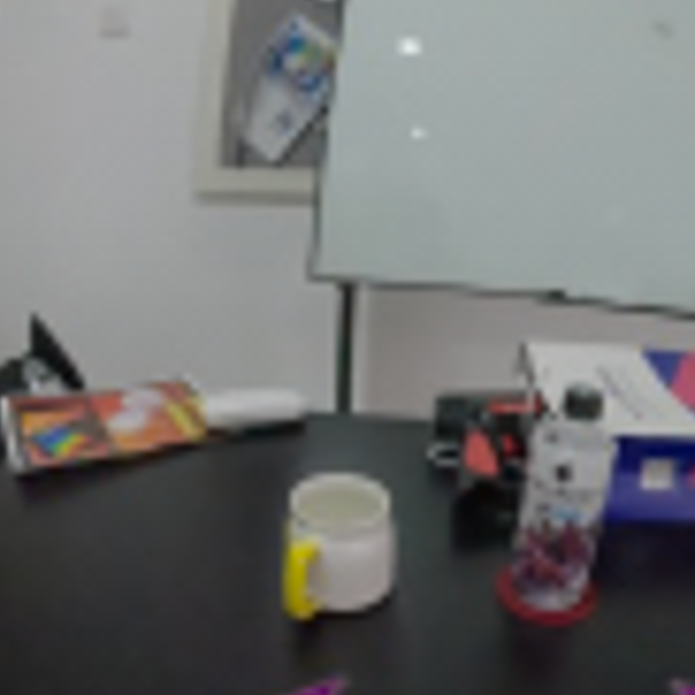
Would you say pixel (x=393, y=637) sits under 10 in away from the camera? no
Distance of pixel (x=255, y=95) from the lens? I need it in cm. 146.2 cm
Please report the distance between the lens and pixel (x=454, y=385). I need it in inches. 62.8 in
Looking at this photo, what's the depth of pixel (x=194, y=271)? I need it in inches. 64.5 in
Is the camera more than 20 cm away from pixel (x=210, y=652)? yes
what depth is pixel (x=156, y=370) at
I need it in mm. 1740 mm
